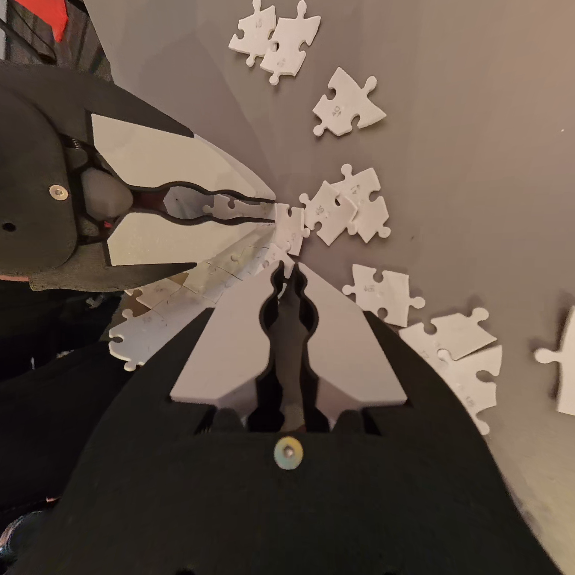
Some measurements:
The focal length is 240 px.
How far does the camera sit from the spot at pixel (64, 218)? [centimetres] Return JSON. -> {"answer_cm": 10.5}
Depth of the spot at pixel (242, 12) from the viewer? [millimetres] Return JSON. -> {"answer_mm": 164}
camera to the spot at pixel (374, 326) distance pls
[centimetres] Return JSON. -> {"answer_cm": 8.8}
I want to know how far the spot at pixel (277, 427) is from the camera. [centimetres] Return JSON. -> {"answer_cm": 17.6}
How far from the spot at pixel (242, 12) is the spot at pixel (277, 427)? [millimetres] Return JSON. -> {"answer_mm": 290}
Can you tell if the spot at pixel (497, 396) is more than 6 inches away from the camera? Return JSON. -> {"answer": false}
